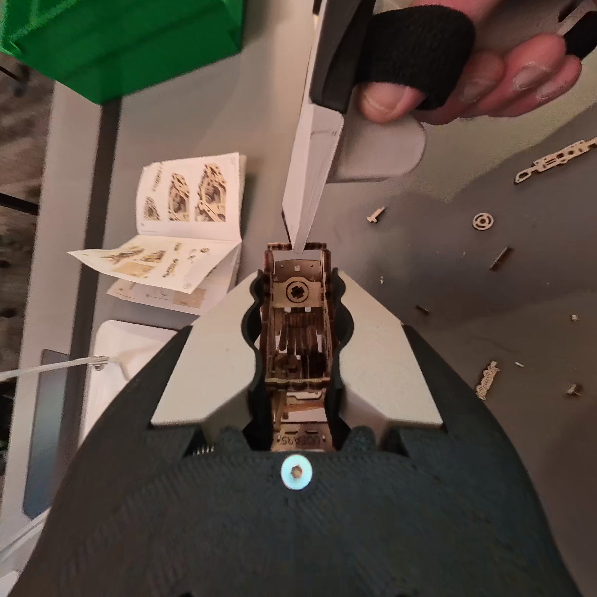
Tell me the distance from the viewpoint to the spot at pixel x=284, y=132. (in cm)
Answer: The depth of the spot at pixel x=284, y=132 is 26.3 centimetres.
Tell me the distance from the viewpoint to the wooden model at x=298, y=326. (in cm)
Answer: The depth of the wooden model at x=298, y=326 is 14.2 centimetres.
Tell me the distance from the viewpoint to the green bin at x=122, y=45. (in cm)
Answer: The depth of the green bin at x=122, y=45 is 28.6 centimetres.
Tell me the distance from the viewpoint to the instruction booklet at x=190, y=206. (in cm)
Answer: The depth of the instruction booklet at x=190, y=206 is 28.7 centimetres.
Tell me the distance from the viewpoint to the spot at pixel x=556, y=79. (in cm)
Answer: The depth of the spot at pixel x=556, y=79 is 10.4 centimetres.
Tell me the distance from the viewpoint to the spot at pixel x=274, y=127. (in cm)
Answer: The depth of the spot at pixel x=274, y=127 is 26.8 centimetres.
